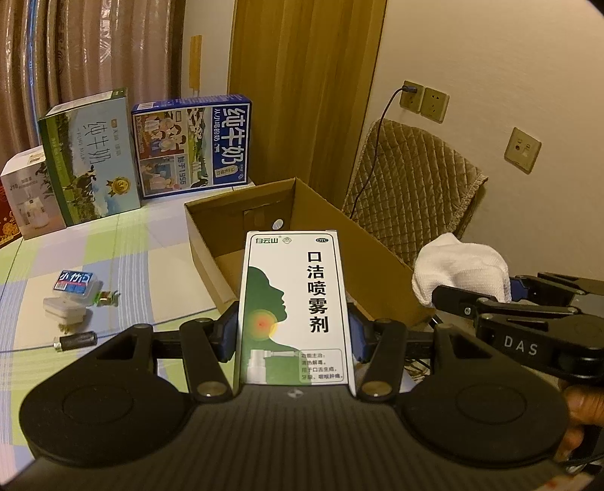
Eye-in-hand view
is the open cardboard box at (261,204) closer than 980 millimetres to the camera yes
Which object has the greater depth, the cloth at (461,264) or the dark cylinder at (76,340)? the dark cylinder
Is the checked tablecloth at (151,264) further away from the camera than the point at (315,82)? no
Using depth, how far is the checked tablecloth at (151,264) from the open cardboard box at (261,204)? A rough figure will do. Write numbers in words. two hundred thirty-one millimetres
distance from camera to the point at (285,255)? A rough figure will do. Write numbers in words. one hundred fifty-three millimetres
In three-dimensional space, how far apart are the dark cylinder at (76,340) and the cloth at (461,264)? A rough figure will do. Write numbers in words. four hundred ninety-seven millimetres
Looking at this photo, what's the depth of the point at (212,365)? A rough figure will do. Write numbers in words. seventy-one millimetres
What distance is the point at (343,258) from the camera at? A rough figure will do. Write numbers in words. four hundred sixty-five millimetres
